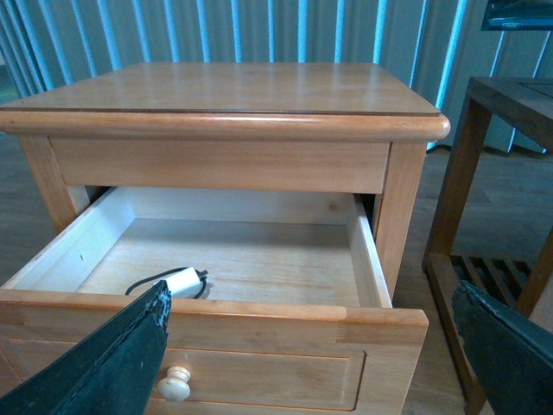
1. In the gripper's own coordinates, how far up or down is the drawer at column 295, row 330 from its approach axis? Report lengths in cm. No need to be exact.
Down 13 centimeters.
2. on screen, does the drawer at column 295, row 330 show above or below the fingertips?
Below.
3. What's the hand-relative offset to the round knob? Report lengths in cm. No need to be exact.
Left 9 centimeters, down 18 centimeters, forward 8 centimeters.
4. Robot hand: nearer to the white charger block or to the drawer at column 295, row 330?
The drawer.
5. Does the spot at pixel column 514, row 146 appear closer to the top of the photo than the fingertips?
Yes.
